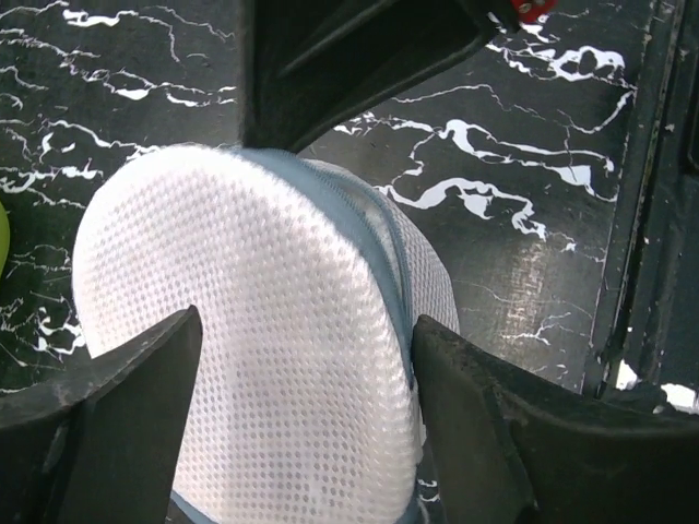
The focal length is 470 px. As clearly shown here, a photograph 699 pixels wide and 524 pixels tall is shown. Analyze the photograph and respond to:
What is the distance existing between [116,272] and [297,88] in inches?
3.91

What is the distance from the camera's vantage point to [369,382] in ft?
0.451

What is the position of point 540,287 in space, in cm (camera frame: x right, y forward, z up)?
(11.2, 29.0, -1.5)

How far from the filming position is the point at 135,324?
0.579ft

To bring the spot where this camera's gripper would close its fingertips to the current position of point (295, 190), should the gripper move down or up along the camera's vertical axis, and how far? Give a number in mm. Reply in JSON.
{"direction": "up", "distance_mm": 41}

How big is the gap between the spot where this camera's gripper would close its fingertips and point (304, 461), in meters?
0.047

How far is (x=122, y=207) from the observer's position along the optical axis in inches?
6.44

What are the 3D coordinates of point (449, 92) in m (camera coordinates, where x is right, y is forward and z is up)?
(0.065, 0.320, 0.112)

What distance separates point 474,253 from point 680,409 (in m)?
0.139

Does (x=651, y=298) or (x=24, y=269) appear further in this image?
(x=24, y=269)

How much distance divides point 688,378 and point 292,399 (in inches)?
9.42

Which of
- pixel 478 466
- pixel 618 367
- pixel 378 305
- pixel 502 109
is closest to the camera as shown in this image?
pixel 478 466

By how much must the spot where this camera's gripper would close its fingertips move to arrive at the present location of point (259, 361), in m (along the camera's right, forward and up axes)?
(-0.016, 0.010, -0.014)

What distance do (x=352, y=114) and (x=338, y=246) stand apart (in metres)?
0.040

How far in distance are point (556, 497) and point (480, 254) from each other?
9.45 inches

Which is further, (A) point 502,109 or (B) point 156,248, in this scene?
(A) point 502,109

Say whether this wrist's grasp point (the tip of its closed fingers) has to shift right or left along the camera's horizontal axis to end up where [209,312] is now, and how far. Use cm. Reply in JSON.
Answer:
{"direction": "left", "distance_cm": 3.5}

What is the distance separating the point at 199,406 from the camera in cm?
17.2

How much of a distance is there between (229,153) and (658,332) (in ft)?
0.864

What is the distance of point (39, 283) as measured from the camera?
0.318 m

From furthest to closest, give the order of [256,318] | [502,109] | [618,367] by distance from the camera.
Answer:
1. [502,109]
2. [618,367]
3. [256,318]

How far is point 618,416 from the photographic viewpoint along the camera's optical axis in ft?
0.249

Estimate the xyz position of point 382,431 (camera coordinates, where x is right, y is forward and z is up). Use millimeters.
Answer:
(9, 138, -49)

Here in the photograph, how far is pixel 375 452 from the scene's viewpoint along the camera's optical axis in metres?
0.141

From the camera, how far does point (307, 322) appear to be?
14.5cm

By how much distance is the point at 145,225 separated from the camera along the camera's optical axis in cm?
16.1
